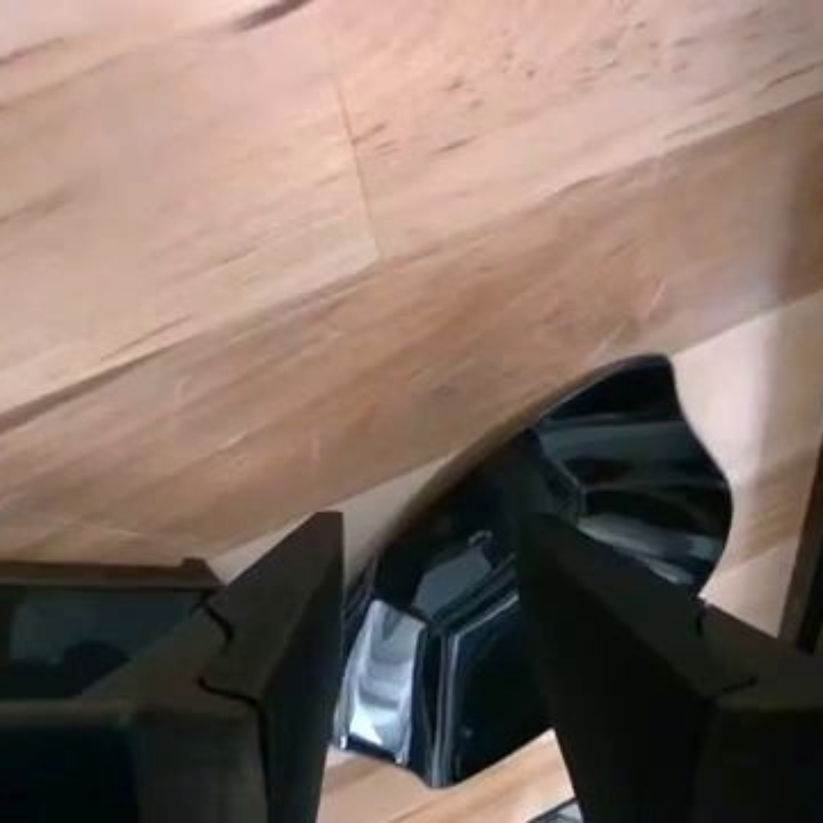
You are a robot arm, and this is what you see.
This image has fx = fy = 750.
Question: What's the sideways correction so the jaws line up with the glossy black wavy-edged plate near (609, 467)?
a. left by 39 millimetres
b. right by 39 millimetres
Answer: b.

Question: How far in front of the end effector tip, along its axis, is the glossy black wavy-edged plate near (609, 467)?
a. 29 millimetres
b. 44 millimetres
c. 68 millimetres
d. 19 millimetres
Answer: b.

